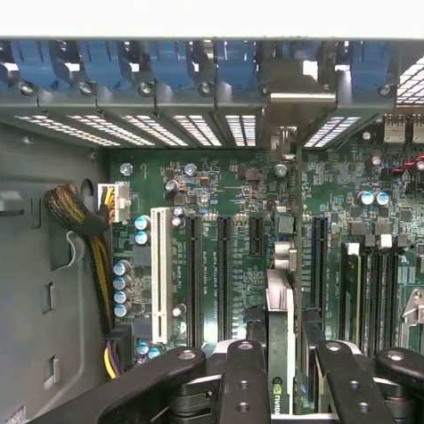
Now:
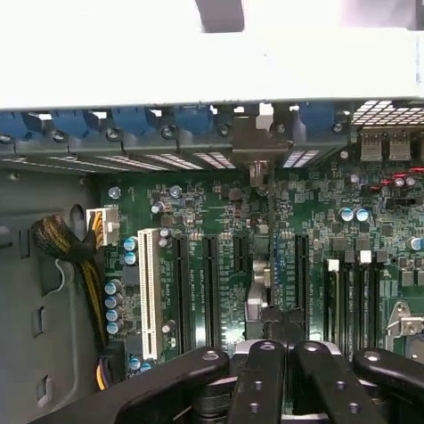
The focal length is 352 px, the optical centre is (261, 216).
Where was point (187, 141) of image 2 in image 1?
[225, 99]
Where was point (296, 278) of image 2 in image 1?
[312, 262]
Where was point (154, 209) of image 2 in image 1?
[168, 187]
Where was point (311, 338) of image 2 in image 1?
[327, 326]
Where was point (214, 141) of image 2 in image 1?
[254, 100]
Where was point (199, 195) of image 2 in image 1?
[214, 174]
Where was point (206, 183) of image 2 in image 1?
[222, 161]
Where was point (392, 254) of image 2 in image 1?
[410, 240]
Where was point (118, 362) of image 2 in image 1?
[125, 346]
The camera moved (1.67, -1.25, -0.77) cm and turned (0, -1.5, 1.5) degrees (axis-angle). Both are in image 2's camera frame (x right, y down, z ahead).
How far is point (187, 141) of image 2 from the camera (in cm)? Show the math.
Same point in image 1: (225, 99)
Lens distortion: small
Without the rotation = (225, 99) rotated by (0, 1.5, -1.5) degrees = (231, 100)
Shift in x = 231 - 187 = 44 px
Pixels from centre = 231 - 261 = -30 px
Depth = (focal length * move right - pixels from centre * move ahead) / shift = (352 * 1.67 - (-30) * (-0.77)) / 44 = (587.84 - 23.1) / 44 = 564.74 / 44 = 12.8 cm
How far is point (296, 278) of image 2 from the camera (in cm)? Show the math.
Same point in image 1: (312, 262)
Lens distortion: small
Without the rotation = (312, 262) rotated by (0, 1.5, -1.5) degrees = (323, 261)
Shift in x = 323 - 296 = 27 px
Pixels from centre = 323 - 261 = 62 px
Depth = (focal length * move right - pixels from centre * move ahead) / shift = (352 * 1.67 - 62 * (-0.77)) / 27 = (587.84 - (-47.74)) / 27 = 635.58 / 27 = 23.5 cm
